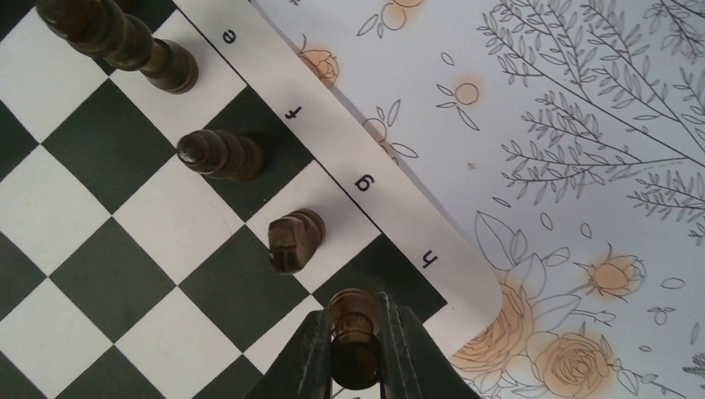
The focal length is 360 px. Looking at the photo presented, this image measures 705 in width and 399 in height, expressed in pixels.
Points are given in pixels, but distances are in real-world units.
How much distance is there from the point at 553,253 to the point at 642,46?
0.082 metres

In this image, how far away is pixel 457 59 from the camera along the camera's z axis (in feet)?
0.429

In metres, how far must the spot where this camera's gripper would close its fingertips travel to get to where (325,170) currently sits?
0.061

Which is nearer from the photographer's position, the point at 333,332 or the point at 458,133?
the point at 333,332

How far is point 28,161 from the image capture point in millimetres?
136

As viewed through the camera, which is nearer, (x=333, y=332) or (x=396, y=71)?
(x=333, y=332)

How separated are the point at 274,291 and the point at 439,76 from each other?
0.103m

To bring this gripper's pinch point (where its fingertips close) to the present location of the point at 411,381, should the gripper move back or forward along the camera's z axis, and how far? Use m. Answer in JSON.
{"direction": "back", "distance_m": 0.036}

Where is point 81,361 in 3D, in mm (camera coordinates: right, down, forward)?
(-111, 64, 143)

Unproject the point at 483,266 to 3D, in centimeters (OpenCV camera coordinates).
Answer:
(4.9, 2.4, 13.6)

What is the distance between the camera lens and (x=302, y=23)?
0.430 ft

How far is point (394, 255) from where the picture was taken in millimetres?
136

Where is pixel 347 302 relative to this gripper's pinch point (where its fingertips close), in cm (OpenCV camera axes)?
(-0.4, -0.5, 0.9)

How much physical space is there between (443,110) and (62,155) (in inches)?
5.76

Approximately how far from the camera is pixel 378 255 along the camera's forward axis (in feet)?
0.448

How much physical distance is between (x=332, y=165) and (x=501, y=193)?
6.5 cm

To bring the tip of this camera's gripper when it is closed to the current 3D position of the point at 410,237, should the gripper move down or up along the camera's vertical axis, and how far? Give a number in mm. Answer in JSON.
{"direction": "up", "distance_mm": 21}

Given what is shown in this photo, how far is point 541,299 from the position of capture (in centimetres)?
13.8

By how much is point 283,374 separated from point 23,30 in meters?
0.162

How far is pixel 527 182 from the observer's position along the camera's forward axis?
13.4 cm

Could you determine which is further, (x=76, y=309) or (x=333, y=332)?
(x=76, y=309)

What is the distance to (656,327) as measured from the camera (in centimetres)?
13.8

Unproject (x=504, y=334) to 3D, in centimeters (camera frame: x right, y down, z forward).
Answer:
(5.9, 5.2, 14.0)

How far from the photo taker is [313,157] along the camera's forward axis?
134mm

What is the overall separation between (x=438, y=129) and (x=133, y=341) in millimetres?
146
